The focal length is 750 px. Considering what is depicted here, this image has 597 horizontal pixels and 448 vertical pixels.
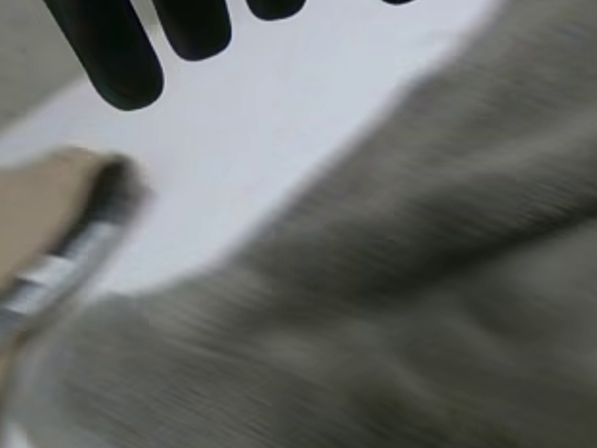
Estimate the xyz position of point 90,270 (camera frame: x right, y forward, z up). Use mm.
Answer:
(-108, 412, -25)

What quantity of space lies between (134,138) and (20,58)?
271mm

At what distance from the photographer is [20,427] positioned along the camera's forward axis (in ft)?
1.11

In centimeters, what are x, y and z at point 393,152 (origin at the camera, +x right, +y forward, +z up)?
(4.3, 33.6, 3.2)

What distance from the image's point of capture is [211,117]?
0.50 meters

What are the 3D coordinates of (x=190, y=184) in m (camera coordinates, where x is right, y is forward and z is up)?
(-0.060, 0.438, 0.022)

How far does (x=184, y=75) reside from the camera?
0.59m

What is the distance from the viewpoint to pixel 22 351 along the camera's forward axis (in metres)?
0.38

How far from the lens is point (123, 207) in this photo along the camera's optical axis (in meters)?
0.44

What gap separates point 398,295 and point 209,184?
183 mm

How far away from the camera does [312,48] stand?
498mm

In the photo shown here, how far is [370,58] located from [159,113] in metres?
0.18

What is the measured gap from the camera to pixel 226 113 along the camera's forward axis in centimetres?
48.9

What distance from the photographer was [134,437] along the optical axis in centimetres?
28.5

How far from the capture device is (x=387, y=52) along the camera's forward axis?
1.421 feet
